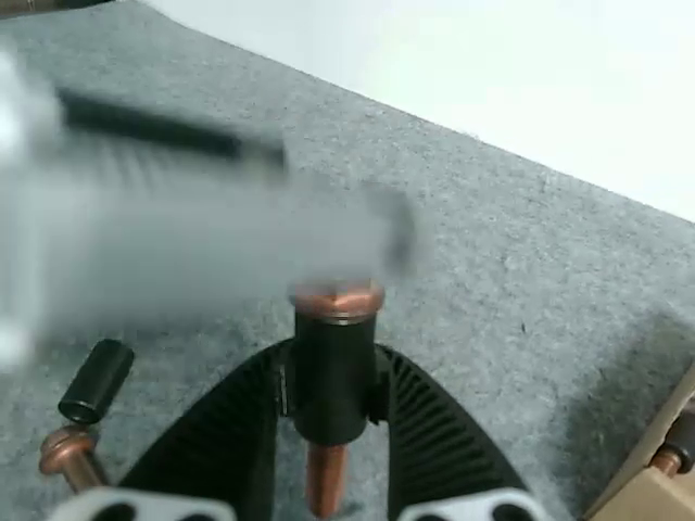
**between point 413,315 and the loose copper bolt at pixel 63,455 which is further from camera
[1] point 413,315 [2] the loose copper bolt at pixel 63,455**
[1]

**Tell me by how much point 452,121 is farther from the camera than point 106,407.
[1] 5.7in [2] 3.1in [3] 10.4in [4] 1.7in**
[3]

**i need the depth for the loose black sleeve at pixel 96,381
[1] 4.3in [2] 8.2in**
[2]

